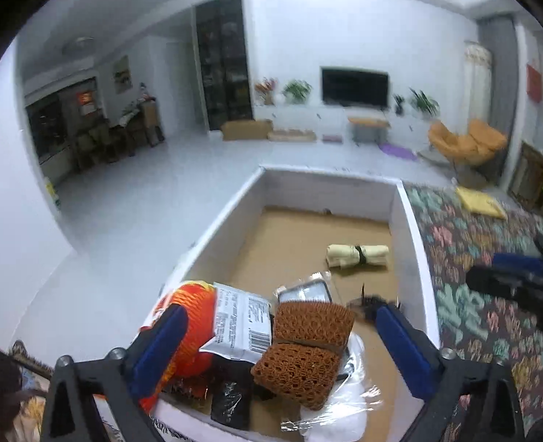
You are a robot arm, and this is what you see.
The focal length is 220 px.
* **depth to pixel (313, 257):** 40 centimetres
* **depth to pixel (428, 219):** 46 centimetres
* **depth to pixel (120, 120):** 293 centimetres
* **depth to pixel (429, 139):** 162 centimetres
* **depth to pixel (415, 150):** 219 centimetres
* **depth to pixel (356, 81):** 220 centimetres
